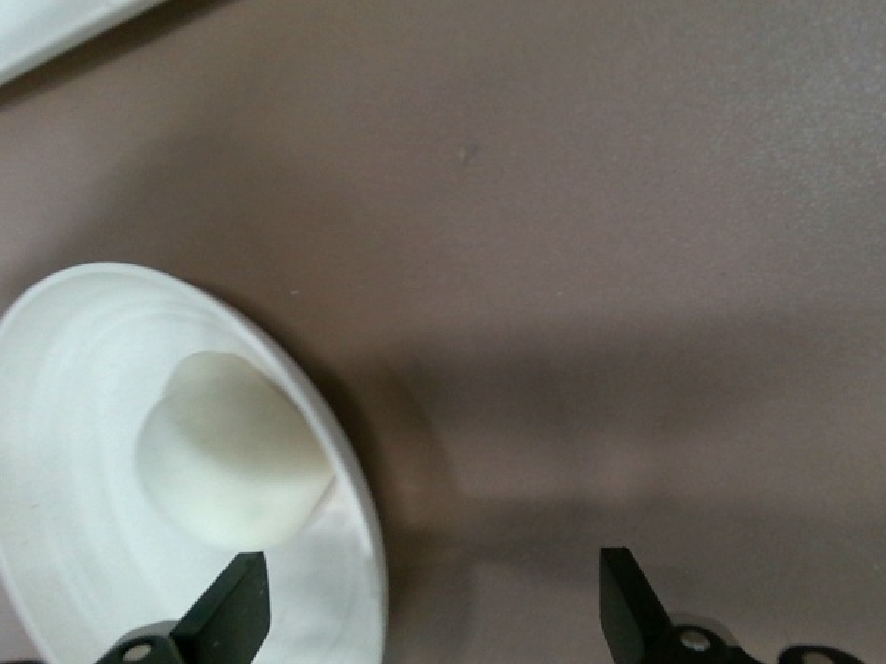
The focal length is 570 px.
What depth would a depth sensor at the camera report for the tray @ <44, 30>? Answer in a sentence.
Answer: I'd say 19.7 cm.
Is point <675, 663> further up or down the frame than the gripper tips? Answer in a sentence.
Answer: In the frame, point <675, 663> appears further down.
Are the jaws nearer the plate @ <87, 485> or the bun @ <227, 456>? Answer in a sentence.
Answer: It's the bun.
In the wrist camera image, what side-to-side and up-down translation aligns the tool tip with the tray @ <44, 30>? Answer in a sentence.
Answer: Move 13.7 cm to the left and 16.8 cm up to align with the tray @ <44, 30>.
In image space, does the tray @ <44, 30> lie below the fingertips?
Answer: No.
